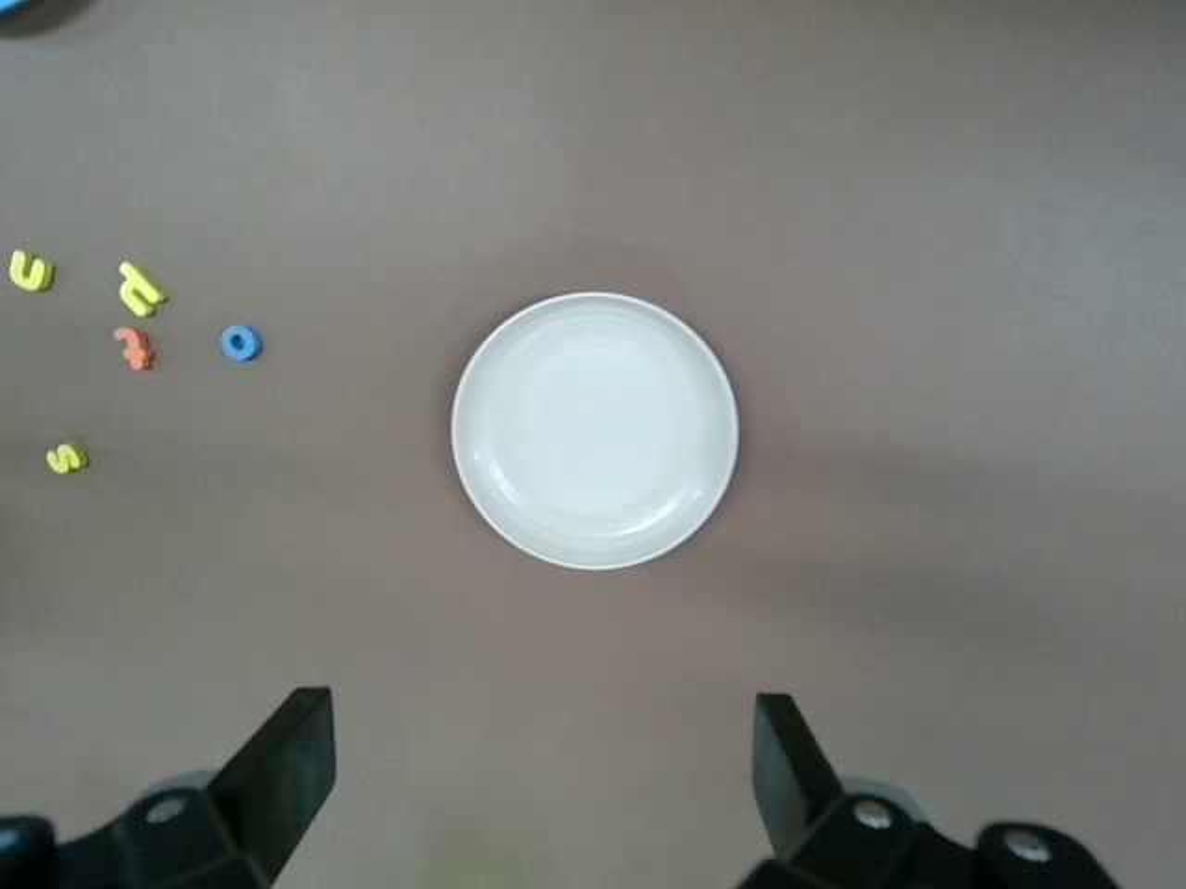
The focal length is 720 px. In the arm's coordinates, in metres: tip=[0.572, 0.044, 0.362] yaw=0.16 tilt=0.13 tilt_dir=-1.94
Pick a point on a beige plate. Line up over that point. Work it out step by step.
Beige plate: at (595, 428)
Spot straight below the gripper: (608, 418)
Error right in the picture ≈ -0.009 m
Error up in the picture ≈ -0.007 m
Picture right, in the arm's axes = (cos(yaw), sin(yaw)) = (cos(0.16), sin(0.16)) = (0.987, 0.159)
Picture up, in the arm's axes = (-sin(yaw), cos(yaw)) = (-0.159, 0.987)
Move = error right · picture right + error up · picture up = -0.009 · (0.987, 0.159) + (-0.007) · (-0.159, 0.987) = (-0.008, -0.008) m
Target = tip + move = (0.572, 0.044) + (-0.008, -0.008) = (0.564, 0.036) m
Length of the move = √((-0.008)² + (-0.008)²) = 0.011 m
Lined up already (within 0.02 m)? 0.011 < 0.02, so yes
